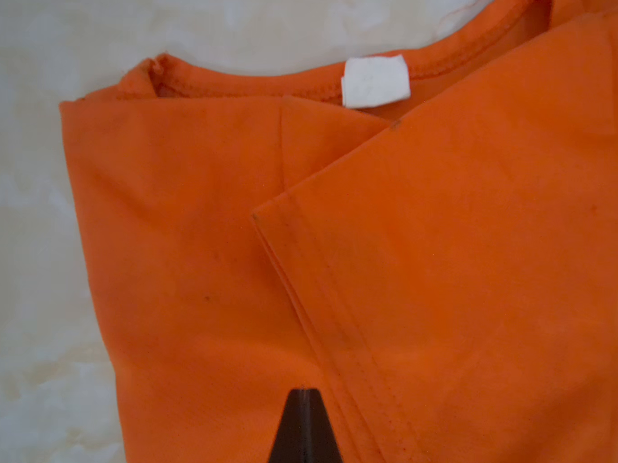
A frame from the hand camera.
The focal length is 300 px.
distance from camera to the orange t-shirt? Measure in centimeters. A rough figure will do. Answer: About 13 centimeters.
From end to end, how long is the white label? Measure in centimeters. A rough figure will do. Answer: About 3 centimeters.
